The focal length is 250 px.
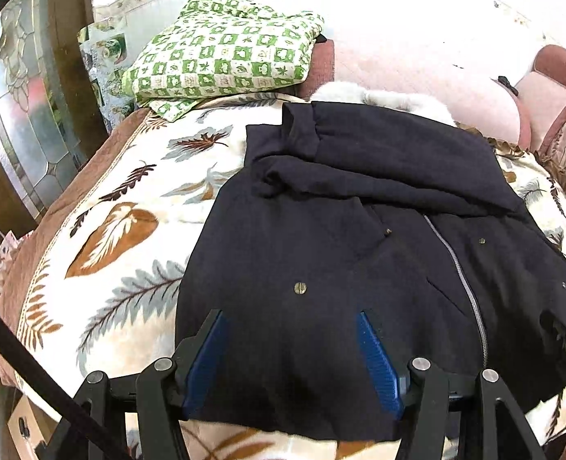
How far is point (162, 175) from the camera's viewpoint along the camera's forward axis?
41.0 centimetres

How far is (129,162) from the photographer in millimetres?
466

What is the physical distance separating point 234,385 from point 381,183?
27.0 cm

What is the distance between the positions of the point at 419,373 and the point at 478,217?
0.340 m

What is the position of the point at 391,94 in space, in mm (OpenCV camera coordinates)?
(244, -320, 482)

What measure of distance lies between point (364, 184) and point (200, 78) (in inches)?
19.31

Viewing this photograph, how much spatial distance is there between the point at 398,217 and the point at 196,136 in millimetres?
445

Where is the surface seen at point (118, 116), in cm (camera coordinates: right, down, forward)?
(-63.1, -44.5, 74.5)

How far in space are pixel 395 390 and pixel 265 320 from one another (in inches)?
5.18

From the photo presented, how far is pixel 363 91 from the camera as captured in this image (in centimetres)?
48.8

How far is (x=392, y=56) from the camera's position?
1.741 ft

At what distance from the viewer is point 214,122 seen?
54.0cm

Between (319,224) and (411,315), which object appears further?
(319,224)

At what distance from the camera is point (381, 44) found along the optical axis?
65.0cm

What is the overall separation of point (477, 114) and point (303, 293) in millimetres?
722

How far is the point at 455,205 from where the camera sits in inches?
11.27

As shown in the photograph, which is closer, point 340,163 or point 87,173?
point 340,163

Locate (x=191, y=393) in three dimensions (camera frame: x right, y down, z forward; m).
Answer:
(-0.028, 0.048, 0.060)

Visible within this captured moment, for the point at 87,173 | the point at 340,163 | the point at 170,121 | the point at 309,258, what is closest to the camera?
the point at 309,258

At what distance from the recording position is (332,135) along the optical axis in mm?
327

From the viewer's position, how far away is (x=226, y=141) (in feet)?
1.565

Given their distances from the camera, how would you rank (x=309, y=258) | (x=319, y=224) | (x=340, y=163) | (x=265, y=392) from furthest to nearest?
1. (x=340, y=163)
2. (x=319, y=224)
3. (x=309, y=258)
4. (x=265, y=392)

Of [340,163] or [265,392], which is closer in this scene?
[265,392]
